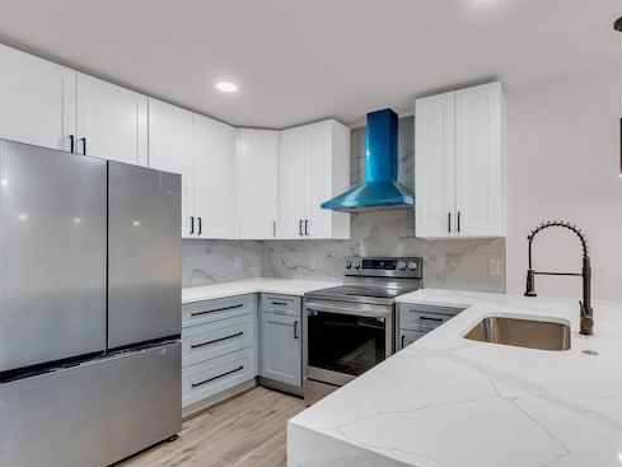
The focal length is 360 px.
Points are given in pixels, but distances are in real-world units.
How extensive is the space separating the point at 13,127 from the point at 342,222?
2262 millimetres

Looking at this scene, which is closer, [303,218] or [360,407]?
[360,407]

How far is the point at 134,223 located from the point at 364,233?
1.87 m

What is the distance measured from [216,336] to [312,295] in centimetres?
79

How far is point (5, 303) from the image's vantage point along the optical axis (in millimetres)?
1762

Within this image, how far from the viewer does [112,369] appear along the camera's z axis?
2.07 m

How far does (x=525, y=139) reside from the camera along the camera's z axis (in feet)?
8.16

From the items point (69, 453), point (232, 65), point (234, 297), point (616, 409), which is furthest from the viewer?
point (234, 297)

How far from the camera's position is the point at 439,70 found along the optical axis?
2271 millimetres

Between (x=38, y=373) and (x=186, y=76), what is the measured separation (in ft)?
6.23

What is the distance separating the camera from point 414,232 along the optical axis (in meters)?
2.99

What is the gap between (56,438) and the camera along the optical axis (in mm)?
1871

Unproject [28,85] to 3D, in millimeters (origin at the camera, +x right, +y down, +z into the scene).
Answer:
(-1556, -818, 2193)

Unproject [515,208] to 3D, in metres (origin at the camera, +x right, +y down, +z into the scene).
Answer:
(1.51, -0.19, 2.51)

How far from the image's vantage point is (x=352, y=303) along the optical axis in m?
2.61

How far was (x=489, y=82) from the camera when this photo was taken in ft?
7.80

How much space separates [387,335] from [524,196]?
141cm

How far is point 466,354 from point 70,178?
2.04 metres

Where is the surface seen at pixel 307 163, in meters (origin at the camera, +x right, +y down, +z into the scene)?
(-0.02, -0.63, 3.32)

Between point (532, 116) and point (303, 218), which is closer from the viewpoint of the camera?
point (532, 116)

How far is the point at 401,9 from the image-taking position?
1711 millimetres

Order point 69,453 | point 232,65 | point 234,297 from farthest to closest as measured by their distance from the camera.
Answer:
1. point 234,297
2. point 232,65
3. point 69,453
